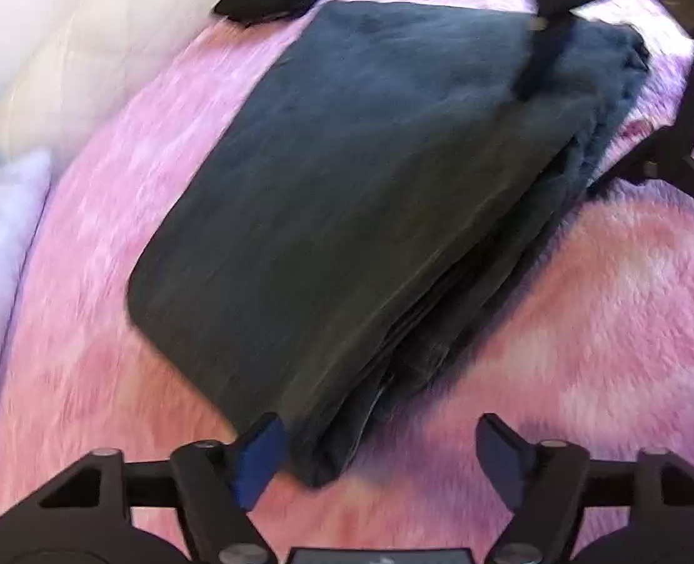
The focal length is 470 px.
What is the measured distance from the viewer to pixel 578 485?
75 mm

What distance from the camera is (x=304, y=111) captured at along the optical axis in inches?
13.05

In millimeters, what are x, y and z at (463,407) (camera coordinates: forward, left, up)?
(186, -48, -52)

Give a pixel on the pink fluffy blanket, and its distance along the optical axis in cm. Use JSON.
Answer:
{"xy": [672, 349], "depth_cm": 14.5}

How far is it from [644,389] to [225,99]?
0.537 meters

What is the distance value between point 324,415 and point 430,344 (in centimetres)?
5.3

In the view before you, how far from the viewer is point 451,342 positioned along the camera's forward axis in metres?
0.189

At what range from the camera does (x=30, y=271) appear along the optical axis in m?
0.727

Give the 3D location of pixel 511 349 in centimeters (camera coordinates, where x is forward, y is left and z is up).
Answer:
(18.6, -6.9, -2.8)

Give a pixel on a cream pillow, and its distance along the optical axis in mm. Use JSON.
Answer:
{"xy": [97, 42], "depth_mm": 773}

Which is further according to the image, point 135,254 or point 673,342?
point 135,254

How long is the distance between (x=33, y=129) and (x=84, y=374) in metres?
0.747

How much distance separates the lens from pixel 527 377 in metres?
0.177

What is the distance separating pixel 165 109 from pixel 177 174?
25.4 cm

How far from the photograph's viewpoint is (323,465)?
193 mm

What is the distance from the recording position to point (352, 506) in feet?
0.624

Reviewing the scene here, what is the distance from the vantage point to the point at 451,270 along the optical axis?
0.198m

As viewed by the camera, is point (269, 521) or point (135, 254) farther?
point (135, 254)

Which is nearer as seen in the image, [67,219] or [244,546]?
[244,546]

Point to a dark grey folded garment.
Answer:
[384, 186]
